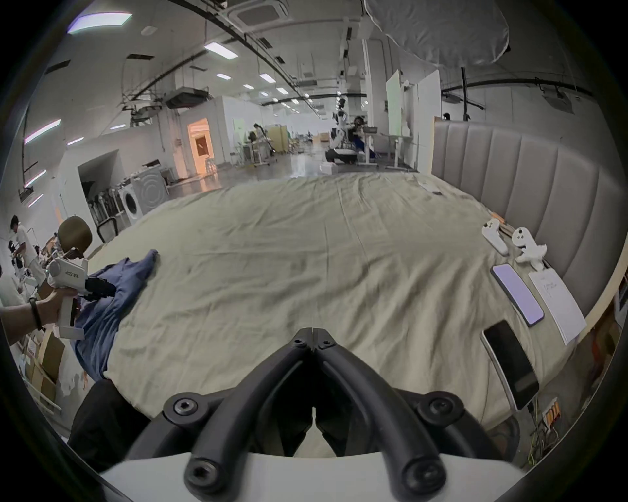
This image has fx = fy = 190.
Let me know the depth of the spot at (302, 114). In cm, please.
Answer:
about 591 cm
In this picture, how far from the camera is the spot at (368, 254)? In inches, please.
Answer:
about 15 in
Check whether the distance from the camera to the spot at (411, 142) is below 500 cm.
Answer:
yes
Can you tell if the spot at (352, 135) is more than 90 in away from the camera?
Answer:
yes
